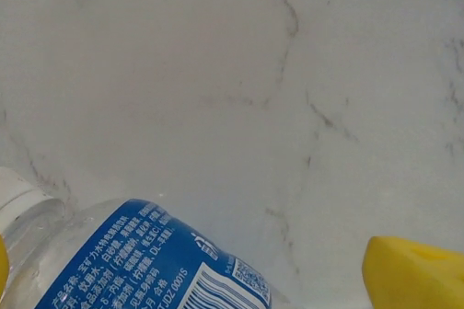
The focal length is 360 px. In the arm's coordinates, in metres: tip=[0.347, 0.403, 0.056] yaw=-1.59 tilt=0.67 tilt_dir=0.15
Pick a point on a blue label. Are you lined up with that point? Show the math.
Blue label: pixel (147, 274)
Where the gripper would land if lowered straight down: (185, 253)
Gap right in the picture: about -0.007 m
Gap up in the picture: about -0.003 m
Picture right, in the arm's axes = (cos(yaw), sin(yaw)) = (cos(-1.59), sin(-1.59)) = (-0.019, -1.000)
Picture up, in the arm's axes = (-sin(yaw), cos(yaw)) = (1.000, -0.019)
Move = gap right * picture right + gap up * picture up = -0.007 * (-0.019, -1.000) + (-0.003) * (1.000, -0.019) = (-0.003, 0.007) m
Target = tip + move = (0.347, 0.403) + (-0.003, 0.007) = (0.344, 0.410) m
Length of the move = sqrt((-0.003)^2 + 0.007^2) = 0.008 m
Lined up (within 0.02 m)? 0.008 < 0.02, so yes
